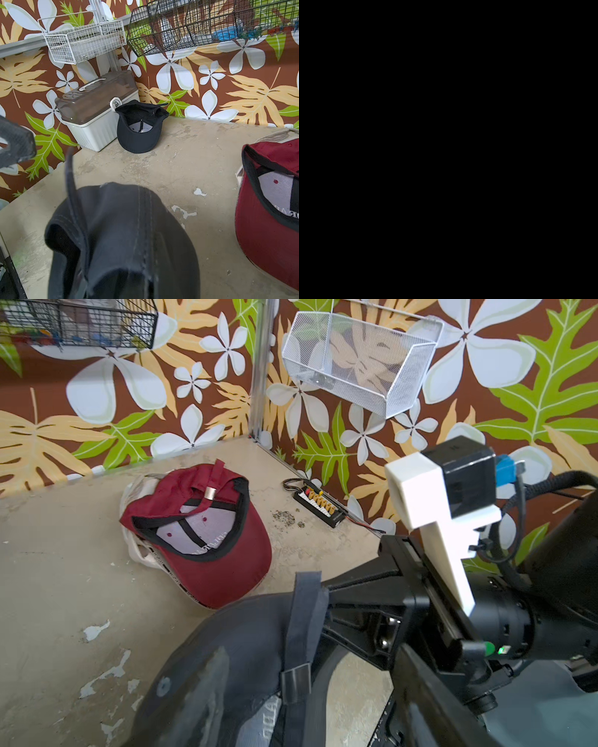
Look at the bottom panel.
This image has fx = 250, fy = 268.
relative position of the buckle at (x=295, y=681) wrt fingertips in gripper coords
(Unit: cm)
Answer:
left: 1, down: 6 and forward: 3
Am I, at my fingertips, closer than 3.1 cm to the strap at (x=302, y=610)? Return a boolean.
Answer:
false
